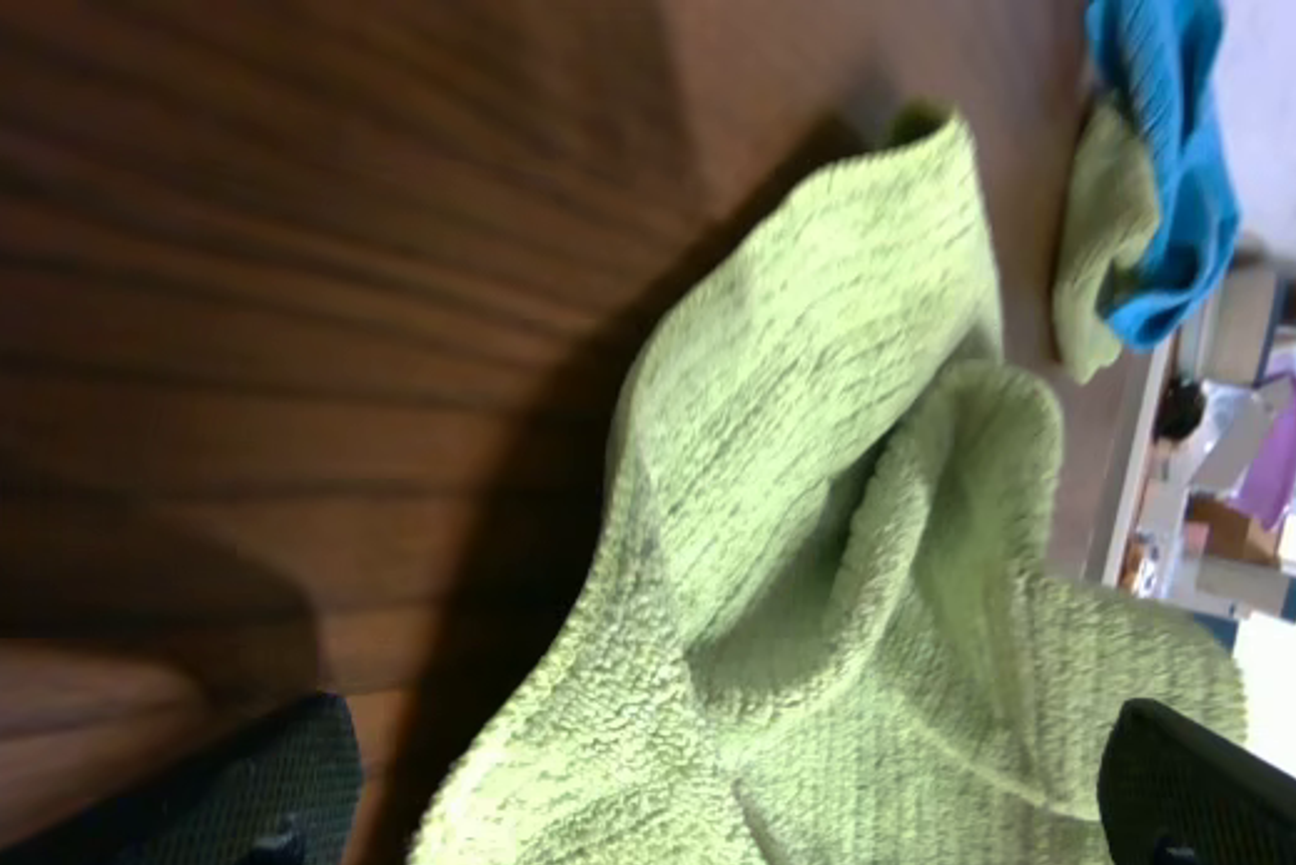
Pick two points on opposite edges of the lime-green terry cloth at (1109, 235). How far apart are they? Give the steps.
Real span ≈ 14.3 cm
Edge pixels: (1088, 381), (1127, 119)
Apparent span = √((1127 − 1088)² + (381 − 119)²) = 265 px
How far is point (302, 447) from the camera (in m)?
0.095
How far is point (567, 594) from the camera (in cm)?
14.3
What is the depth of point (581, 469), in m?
0.139
